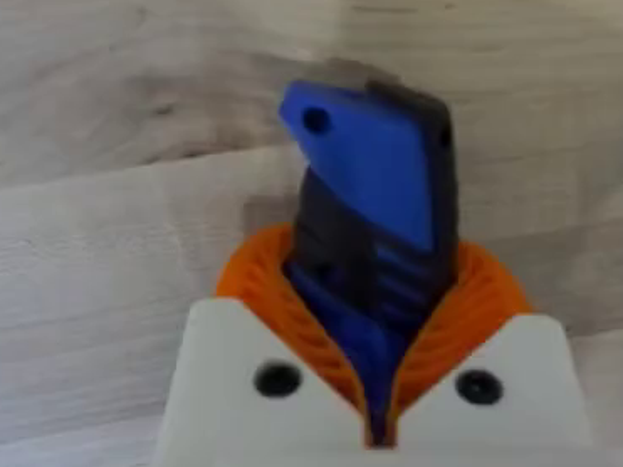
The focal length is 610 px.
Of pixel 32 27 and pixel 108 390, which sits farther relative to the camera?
pixel 108 390

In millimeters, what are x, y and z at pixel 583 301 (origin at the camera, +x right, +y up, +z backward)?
(103, -26, -227)

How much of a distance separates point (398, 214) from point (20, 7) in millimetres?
123

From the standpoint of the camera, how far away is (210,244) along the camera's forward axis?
211 mm

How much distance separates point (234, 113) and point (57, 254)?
7.6 centimetres

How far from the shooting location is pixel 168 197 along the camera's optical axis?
204 mm

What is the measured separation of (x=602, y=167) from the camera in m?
0.21

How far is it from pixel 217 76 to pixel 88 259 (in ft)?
0.25

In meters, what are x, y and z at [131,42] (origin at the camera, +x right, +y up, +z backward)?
(-0.053, 0.056, -0.185)

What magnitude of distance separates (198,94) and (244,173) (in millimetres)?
29

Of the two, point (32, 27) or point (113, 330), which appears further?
point (113, 330)

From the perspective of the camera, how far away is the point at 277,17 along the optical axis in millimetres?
183

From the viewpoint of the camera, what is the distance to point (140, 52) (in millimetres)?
186

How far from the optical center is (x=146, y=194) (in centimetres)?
20.4

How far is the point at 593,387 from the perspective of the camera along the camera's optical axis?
0.24 m

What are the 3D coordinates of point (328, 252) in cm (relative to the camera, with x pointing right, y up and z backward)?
(0.5, -0.6, -17.9)

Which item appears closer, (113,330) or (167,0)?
(167,0)

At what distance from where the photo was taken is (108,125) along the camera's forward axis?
0.19 m

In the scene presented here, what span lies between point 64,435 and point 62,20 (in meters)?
0.15

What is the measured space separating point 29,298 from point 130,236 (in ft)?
0.14

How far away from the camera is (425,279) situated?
173 millimetres
